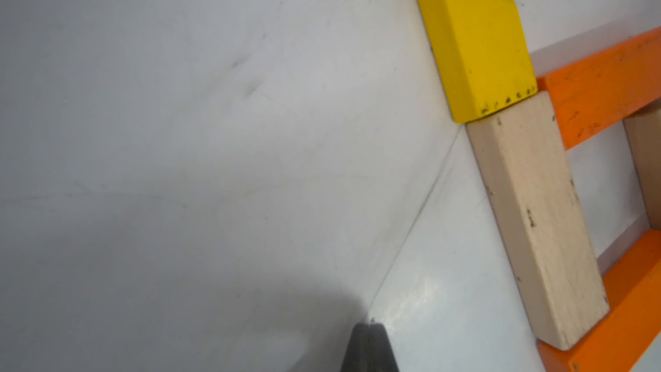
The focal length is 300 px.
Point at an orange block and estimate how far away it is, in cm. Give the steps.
Location: (598, 90)
Endpoints: (602, 51), (631, 113)
Size in pixels = sqrt((631 - 602)^2 + (113 - 51)^2) = 68 px
Real size ≈ 2.9 cm
Distance from the camera = focal length * real size / size in pixels = 300 * 2.9 / 68 = 12.8 cm
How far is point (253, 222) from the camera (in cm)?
8.5
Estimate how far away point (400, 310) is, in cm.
10.2
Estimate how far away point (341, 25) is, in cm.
9.3
